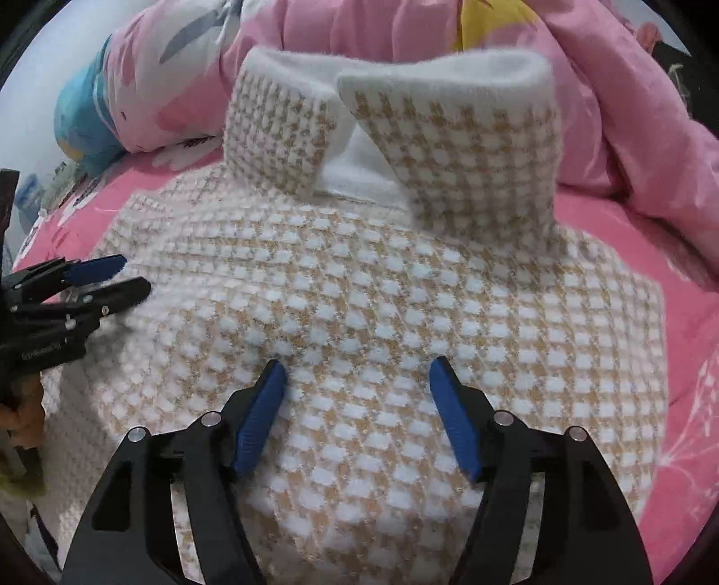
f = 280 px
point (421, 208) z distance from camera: 14.0 centimetres.
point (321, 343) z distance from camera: 11.8 centimetres.
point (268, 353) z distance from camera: 11.6 centimetres.
